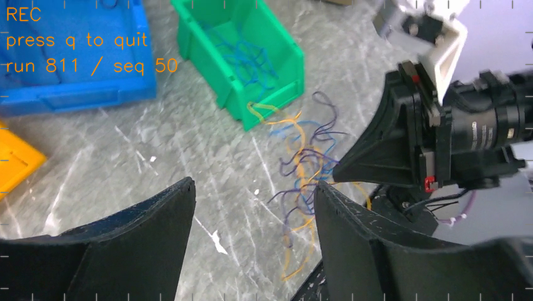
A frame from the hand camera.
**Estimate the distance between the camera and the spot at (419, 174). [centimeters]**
24

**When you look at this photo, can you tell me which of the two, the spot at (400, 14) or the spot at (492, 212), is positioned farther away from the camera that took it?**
spot at (492, 212)

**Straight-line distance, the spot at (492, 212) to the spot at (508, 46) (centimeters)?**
33

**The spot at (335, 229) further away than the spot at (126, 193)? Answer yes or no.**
No.

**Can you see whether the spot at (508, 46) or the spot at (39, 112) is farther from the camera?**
spot at (508, 46)

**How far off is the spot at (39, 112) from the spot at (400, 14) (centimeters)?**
35

